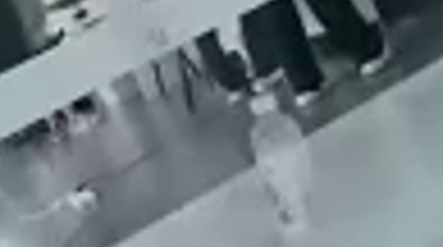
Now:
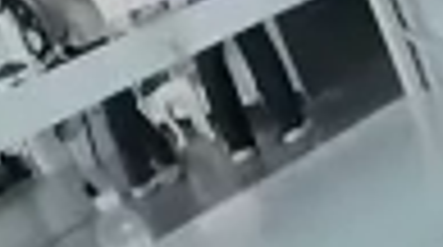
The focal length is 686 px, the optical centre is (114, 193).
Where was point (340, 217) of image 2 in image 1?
out of view
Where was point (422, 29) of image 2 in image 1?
out of view
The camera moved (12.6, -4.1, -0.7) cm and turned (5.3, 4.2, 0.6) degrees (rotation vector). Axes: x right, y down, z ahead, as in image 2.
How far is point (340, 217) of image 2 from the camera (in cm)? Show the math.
Match in image 1: out of view, so can't triangulate
Estimated depth ≈ 110.4 cm
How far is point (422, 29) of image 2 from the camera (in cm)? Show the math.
Match in image 1: out of view, so can't triangulate
Estimated depth ≈ 167.4 cm
